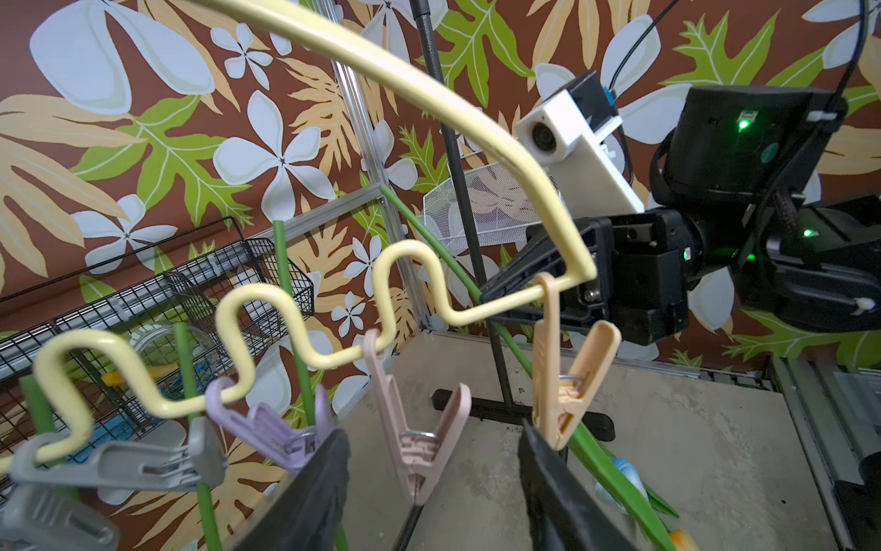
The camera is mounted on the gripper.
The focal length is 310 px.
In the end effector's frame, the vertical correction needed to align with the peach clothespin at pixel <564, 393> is 21 millimeters down.
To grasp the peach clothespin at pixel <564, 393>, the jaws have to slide right.
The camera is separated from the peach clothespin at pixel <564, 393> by 139 millimeters.
